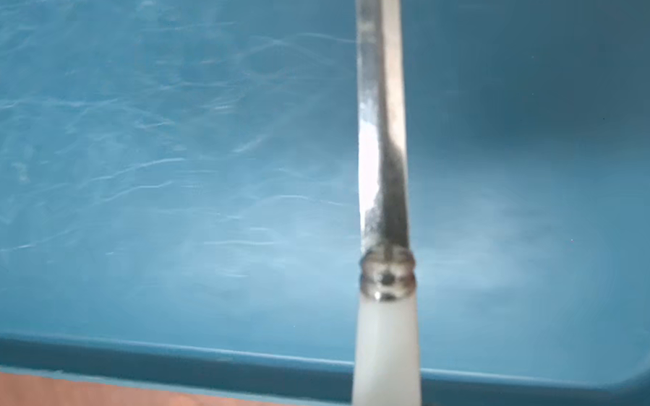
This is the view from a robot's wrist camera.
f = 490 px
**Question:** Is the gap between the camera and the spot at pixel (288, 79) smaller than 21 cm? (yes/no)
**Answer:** yes

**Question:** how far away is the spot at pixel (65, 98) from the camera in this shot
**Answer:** 18.8 cm

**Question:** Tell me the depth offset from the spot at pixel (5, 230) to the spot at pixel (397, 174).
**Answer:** -12.1 cm

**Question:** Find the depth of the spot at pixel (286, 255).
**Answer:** 18.4 cm

